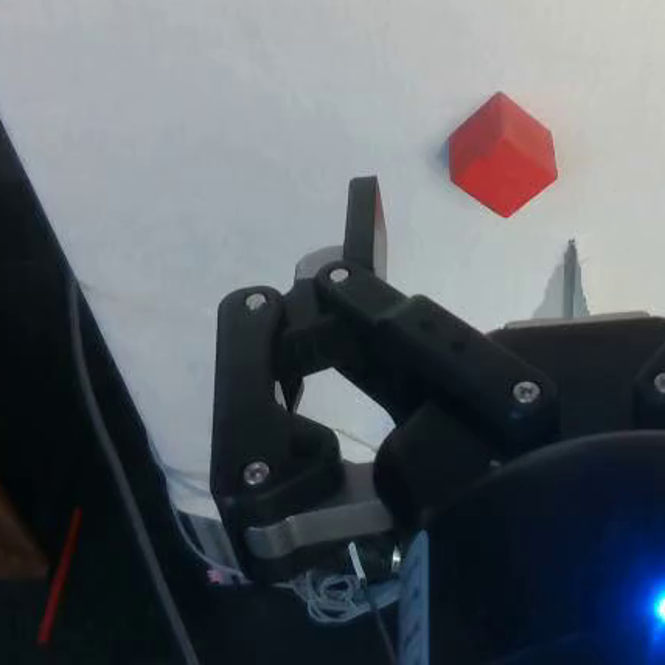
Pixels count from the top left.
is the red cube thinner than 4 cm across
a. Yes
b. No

b. No

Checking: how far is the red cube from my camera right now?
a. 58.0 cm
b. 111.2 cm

a. 58.0 cm

